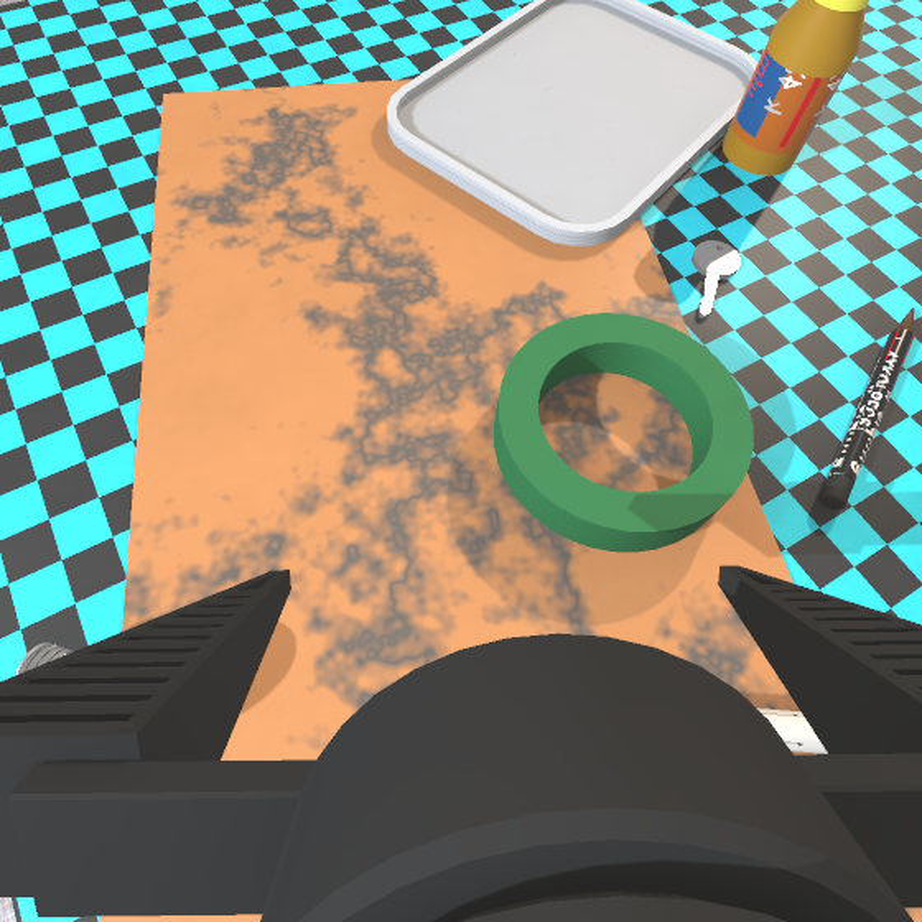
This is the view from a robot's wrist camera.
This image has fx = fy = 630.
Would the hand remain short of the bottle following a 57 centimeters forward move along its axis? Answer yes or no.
No

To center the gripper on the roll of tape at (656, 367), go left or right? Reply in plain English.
The roll of tape? right.

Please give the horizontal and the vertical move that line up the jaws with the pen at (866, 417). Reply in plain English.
Jog 18.0 centimeters right and 0.8 centimeters up.

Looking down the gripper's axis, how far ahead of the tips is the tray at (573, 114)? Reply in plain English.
About 30.8 centimeters, forward only.

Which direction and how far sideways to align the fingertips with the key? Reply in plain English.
Best guess: 12.8 centimeters right.

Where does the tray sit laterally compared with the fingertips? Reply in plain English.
Roughly 6.2 centimeters right for the tray.

